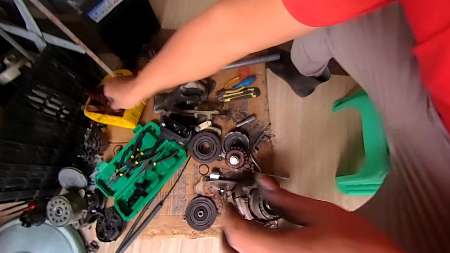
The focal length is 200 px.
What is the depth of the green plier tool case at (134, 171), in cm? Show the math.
Edge pixels: (113, 206), (177, 142)
Physical span across the view ≈ 32.5 cm
Span in the image = sqrt((177 - 113)^2 + (206 - 142)^2) = 91 px
Depth = focal length * physical span / span in the image = 200 * 32.5 / 91 = 71.4 cm
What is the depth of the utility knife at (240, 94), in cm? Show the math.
Edge pixels: (214, 99), (260, 92)
Physical span across the view ≈ 18.4 cm
Span in the image = sqrt((260 - 214)^2 + (99 - 92)^2) = 47 px
Depth = focal length * physical span / span in the image = 200 * 18.4 / 47 = 78.3 cm
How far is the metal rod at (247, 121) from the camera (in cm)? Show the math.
Edge pixels: (235, 127), (255, 115)
Physical span across the view ≈ 8.8 cm
Span in the image = sqrt((255 - 235)^2 + (127 - 115)^2) = 23 px
Depth = focal length * physical span / span in the image = 200 * 8.8 / 23 = 76.5 cm
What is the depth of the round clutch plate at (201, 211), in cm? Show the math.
Edge pixels: (201, 195), (201, 230)
Physical span across the view ≈ 12.3 cm
Span in the image = 230 - 195 = 35 px
Depth = focal length * physical span / span in the image = 200 * 12.3 / 35 = 70.3 cm
